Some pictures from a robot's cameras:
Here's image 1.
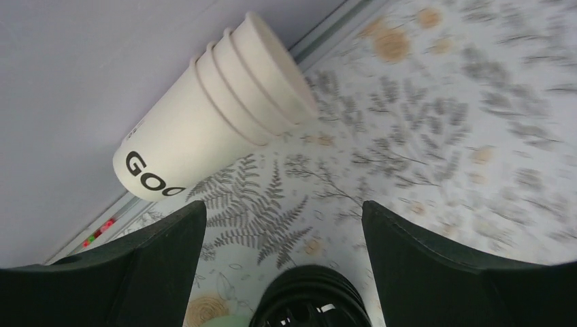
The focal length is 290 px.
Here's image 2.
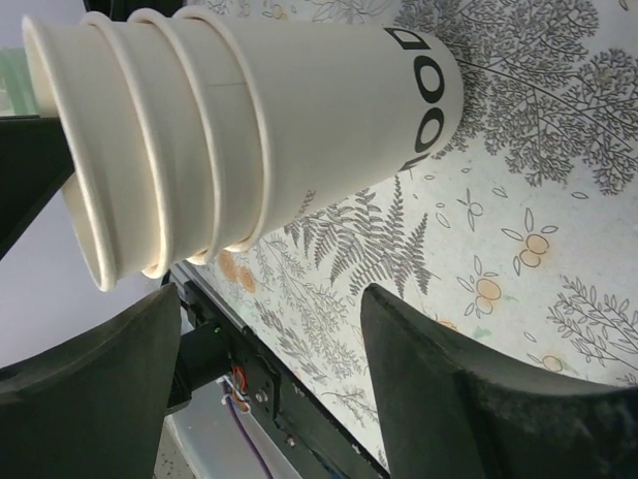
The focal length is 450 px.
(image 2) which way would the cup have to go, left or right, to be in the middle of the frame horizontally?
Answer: Right
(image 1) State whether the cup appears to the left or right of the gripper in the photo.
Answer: Left
